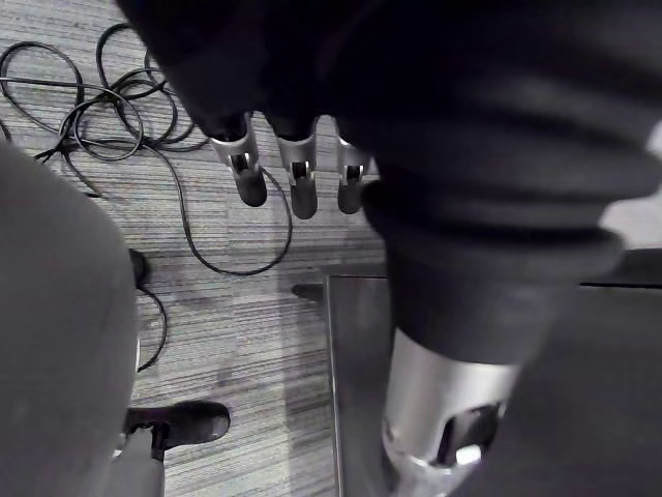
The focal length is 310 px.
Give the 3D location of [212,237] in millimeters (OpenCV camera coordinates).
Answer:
(-241, -41, 583)

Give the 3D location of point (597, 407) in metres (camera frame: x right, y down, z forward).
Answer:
(0.112, 0.065, 0.138)

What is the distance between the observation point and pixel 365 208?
6.4 centimetres

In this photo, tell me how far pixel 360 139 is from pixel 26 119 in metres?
0.656

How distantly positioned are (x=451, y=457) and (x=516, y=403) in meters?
0.125

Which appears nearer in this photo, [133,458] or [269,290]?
[133,458]

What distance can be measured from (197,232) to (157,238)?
0.064 m

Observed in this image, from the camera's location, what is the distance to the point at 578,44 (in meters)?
0.036

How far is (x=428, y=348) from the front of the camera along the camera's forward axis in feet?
0.200

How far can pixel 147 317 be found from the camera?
21.35 inches

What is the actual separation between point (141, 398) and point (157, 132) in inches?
18.08

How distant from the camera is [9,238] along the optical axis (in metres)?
0.104

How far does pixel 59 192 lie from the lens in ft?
0.468

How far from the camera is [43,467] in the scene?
0.103 meters

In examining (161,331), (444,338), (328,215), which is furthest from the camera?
(328,215)

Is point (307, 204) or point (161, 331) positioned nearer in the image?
point (307, 204)

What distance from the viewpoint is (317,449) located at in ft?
2.146

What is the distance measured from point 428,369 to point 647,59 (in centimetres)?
5.7

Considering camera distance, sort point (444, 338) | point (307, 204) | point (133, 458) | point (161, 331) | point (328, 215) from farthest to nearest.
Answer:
point (328, 215), point (161, 331), point (133, 458), point (307, 204), point (444, 338)

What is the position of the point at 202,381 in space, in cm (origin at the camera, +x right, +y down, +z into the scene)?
(-25.6, 22.3, 57.3)

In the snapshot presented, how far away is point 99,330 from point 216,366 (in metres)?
0.495

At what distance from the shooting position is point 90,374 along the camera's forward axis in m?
0.127

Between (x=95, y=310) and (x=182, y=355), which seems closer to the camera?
(x=95, y=310)
